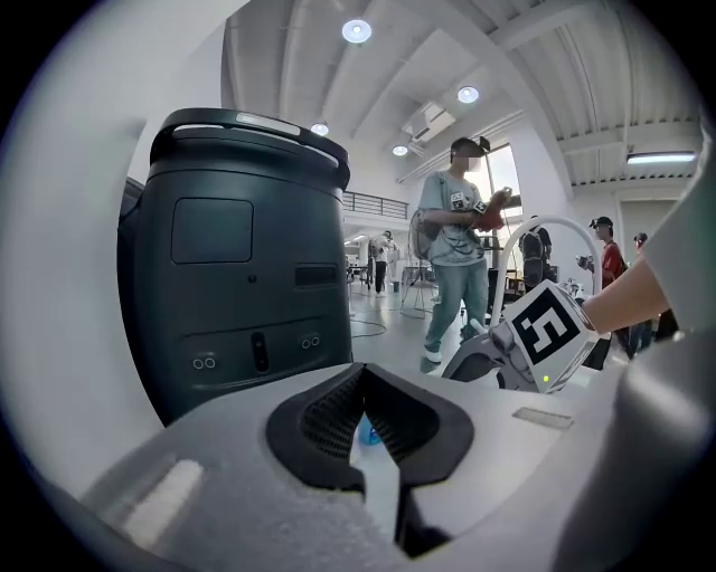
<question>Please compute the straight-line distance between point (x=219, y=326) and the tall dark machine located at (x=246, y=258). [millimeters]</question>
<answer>142 millimetres.</answer>
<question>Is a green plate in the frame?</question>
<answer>No.</answer>
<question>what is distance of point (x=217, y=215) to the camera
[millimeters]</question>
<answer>247 millimetres.</answer>
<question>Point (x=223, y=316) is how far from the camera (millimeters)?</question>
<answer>266 millimetres.</answer>
